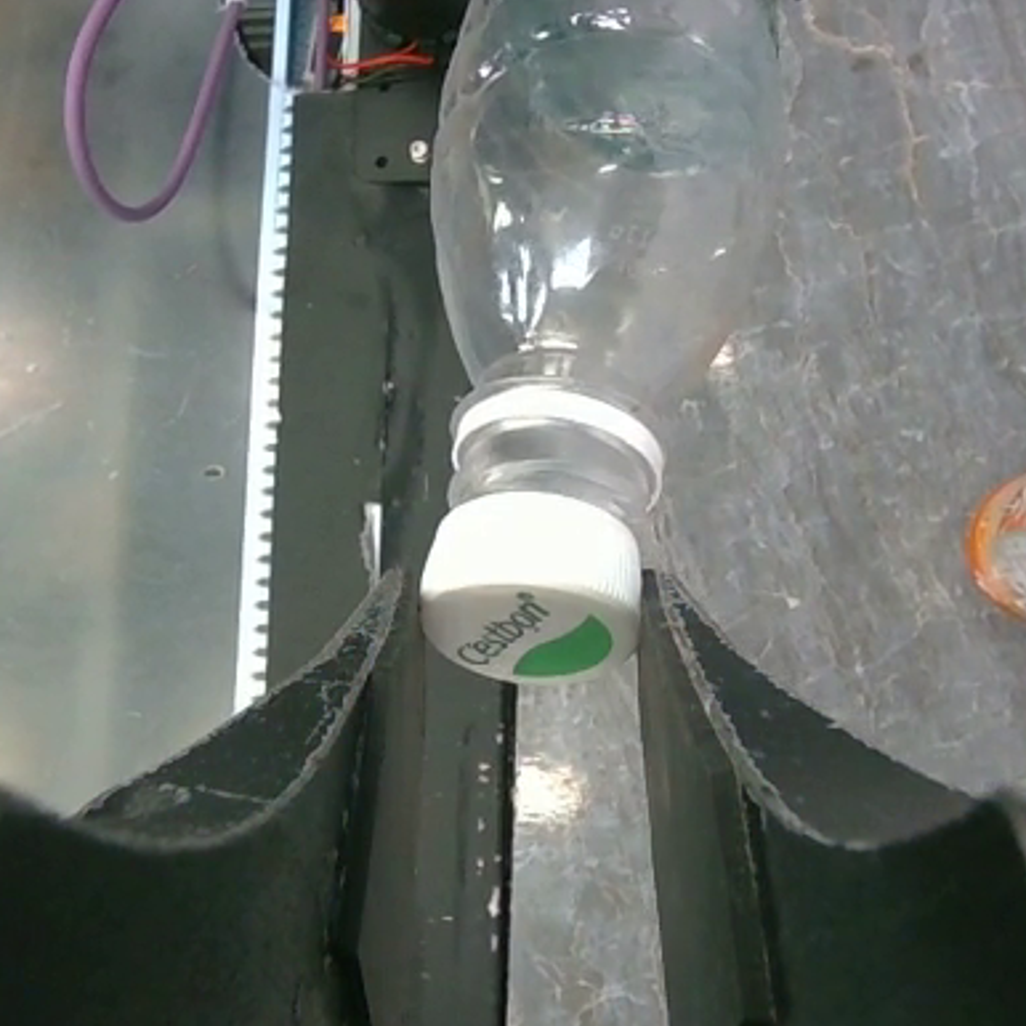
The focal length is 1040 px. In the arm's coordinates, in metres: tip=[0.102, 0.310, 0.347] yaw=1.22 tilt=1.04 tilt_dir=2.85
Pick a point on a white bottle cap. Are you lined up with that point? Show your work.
White bottle cap: pixel (530, 586)
Where the gripper would land if lowered straight down: (537, 599)
Error right in the image ≈ 0.001 m
Error up in the image ≈ 0.000 m
Image right, in the arm's axes = (cos(yaw), sin(yaw)) = (cos(1.22), sin(1.22)) = (0.344, 0.939)
Image up, in the arm's axes = (-sin(yaw), cos(yaw)) = (-0.939, 0.344)
Move = error right × image right + error up × image up = 0.001 × (0.344, 0.939) + 0.000 × (-0.939, 0.344) = (0.000, 0.001) m
Goal = tip + move = (0.102, 0.310) + (0.000, 0.001) = (0.102, 0.311) m
Distance to move = √(0.000² + 0.001²) = 0.001 m
Lined up (within 0.02 m)? 0.001 < 0.02, so yes
